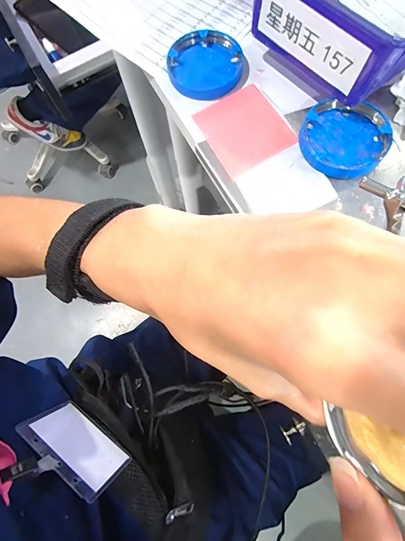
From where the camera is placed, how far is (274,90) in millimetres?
310

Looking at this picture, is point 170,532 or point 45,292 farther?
point 45,292

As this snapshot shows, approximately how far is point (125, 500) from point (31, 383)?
6.43 inches

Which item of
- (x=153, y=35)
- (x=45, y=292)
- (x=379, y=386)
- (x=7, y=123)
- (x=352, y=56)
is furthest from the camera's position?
(x=7, y=123)

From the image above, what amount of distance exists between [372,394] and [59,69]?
662 millimetres

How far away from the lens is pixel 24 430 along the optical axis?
0.295 meters

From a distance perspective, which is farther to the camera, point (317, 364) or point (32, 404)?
point (32, 404)

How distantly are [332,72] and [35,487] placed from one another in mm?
482

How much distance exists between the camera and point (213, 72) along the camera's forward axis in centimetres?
31.9

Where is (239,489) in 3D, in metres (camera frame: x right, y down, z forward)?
(0.054, 0.314, 0.426)

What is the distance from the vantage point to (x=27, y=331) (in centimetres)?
103.8

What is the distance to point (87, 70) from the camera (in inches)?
20.69

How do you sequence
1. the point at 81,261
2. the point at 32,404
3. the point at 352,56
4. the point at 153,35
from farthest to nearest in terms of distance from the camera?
the point at 153,35, the point at 32,404, the point at 352,56, the point at 81,261

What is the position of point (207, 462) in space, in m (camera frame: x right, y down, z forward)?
(0.008, 0.270, 0.418)

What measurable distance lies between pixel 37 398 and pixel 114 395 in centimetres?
10.5

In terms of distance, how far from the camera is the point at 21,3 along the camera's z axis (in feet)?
1.863

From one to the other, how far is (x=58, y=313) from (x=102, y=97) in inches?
29.96

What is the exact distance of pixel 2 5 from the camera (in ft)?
1.640

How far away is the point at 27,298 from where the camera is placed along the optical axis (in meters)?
1.012

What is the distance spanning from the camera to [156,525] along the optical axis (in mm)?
328

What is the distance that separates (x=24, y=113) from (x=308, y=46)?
3.623 feet

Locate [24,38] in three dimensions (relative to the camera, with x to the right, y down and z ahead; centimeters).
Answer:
(-29.2, -37.9, 48.5)

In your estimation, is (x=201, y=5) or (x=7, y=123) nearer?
(x=201, y=5)
